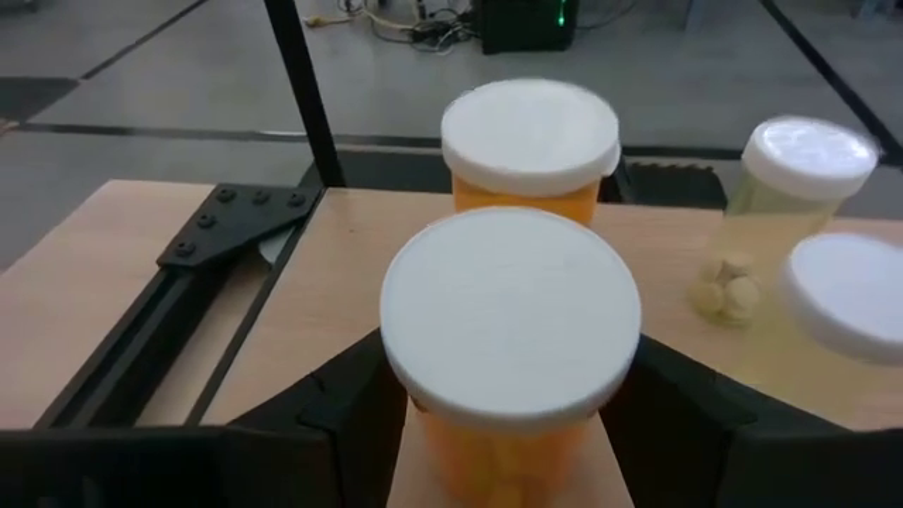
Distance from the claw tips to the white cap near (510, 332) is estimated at 3.4 cm.
